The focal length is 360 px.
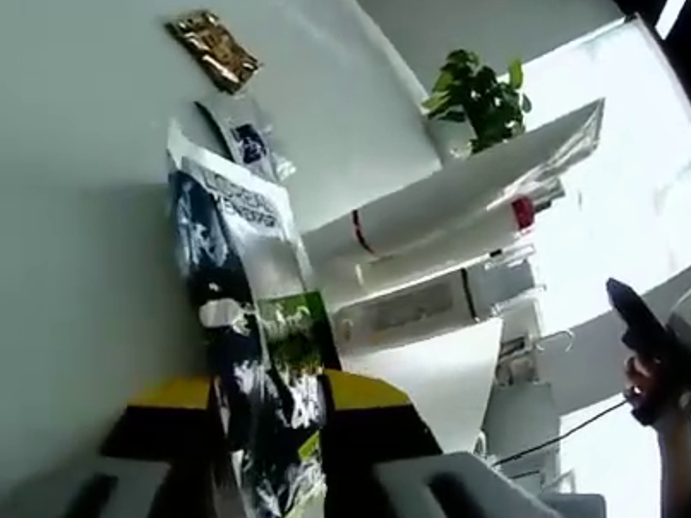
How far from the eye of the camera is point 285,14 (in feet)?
1.102

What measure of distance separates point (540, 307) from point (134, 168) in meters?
2.597

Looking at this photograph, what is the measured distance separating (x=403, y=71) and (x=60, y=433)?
4.664 feet

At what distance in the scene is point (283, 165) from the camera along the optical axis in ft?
0.729

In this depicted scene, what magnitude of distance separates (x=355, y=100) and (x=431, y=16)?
2.550 metres

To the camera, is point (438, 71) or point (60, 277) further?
point (438, 71)

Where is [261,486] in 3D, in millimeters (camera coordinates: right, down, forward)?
(-25, 81, 107)

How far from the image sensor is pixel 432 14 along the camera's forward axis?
2266mm

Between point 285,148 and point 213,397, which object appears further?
point 285,148

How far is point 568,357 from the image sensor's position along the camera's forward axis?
6.843ft

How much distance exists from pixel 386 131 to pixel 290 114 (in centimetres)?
28.4

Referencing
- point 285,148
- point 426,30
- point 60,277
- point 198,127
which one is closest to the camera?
point 60,277

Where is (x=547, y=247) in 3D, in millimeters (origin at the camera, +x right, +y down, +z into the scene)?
(1396, -27, 2200)

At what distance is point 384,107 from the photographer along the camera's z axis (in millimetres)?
574

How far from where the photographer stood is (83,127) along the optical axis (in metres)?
0.103

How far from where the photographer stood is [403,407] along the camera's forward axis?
0.096 meters

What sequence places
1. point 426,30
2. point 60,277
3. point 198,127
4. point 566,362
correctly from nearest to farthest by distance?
1. point 60,277
2. point 198,127
3. point 566,362
4. point 426,30

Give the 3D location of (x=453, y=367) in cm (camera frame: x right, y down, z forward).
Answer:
(13.7, 13.6, 42.4)

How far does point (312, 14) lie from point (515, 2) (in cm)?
257.3

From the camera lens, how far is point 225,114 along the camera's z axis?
0.591 ft

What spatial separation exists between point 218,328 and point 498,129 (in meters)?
0.965

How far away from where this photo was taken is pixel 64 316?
85 mm

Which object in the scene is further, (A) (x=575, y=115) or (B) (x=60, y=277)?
(A) (x=575, y=115)
